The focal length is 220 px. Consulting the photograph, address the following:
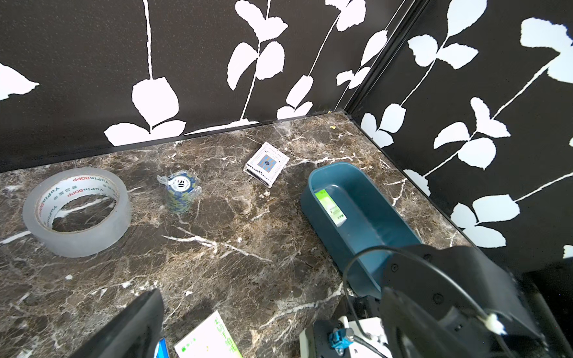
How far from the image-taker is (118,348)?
0.212 ft

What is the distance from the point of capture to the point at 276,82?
1.716 ft

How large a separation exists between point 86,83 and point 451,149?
2.790ft

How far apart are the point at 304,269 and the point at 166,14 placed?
416mm

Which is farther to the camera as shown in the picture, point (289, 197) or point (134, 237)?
point (289, 197)

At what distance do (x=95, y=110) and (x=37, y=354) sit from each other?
0.296m

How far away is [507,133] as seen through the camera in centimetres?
57.0

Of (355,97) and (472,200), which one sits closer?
(472,200)

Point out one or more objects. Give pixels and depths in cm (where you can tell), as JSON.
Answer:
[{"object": "grey square", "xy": [265, 163], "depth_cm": 45.1}, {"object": "dark teal storage box", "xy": [367, 194], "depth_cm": 48.5}, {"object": "clear tape roll", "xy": [77, 210]}]

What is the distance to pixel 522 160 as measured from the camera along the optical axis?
1.856ft

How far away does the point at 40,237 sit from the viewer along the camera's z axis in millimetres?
220

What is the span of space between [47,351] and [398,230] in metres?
0.525

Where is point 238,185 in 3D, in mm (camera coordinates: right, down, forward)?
(-94, 12, 417)

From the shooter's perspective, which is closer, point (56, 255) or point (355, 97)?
point (56, 255)

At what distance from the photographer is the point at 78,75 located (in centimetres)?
28.2

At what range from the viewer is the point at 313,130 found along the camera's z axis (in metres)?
0.634

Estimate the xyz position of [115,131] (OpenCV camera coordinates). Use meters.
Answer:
(-0.304, -0.078, 0.370)

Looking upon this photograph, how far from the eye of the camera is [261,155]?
1.513ft
